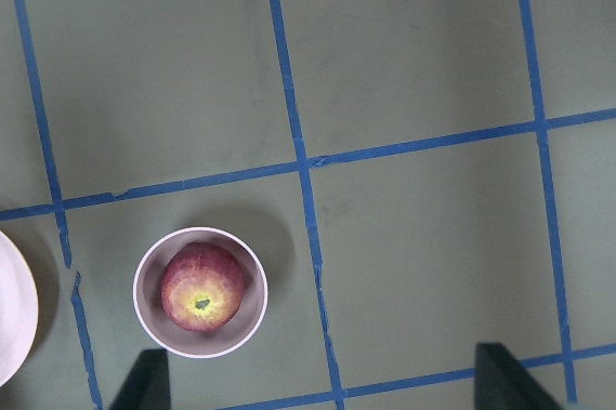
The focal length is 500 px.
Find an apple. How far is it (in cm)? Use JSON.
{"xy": [204, 282], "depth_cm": 44.1}
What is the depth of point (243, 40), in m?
0.485
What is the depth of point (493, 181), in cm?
49.4
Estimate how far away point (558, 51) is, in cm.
48.5
